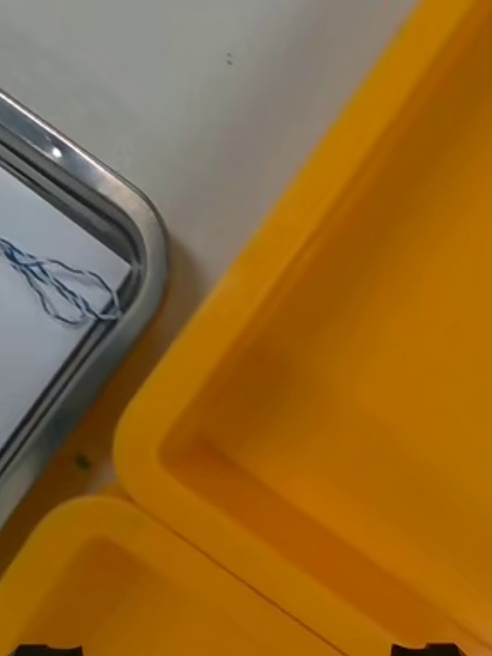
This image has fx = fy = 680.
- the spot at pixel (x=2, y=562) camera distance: 11.7 in.
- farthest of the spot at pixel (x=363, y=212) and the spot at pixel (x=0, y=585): The spot at pixel (x=363, y=212).
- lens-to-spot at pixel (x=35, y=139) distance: 10.6 in.
